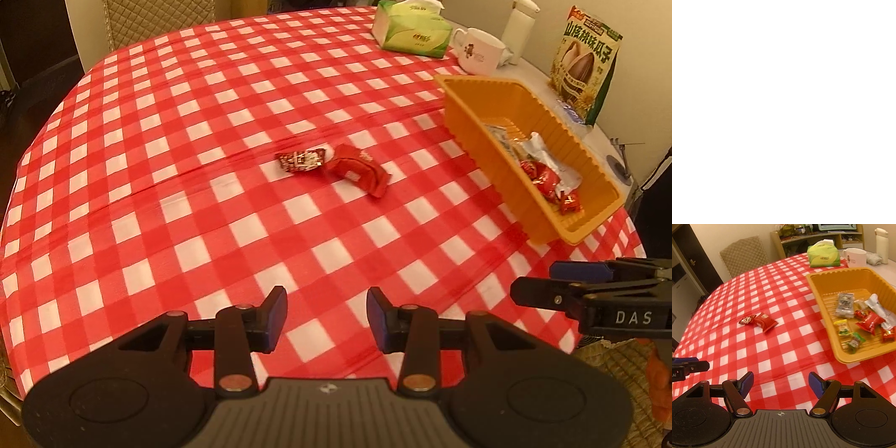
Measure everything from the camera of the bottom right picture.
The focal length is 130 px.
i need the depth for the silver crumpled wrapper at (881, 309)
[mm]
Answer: 236 millimetres
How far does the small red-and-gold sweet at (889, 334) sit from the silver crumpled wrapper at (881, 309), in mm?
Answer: 67 millimetres
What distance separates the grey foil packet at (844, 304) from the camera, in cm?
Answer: 27.8 centimetres
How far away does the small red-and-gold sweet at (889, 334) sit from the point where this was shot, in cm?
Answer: 20.2 centimetres
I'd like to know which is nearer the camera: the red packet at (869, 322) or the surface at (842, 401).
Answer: The surface at (842, 401)
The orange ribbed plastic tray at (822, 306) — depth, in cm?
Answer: 23.3 centimetres
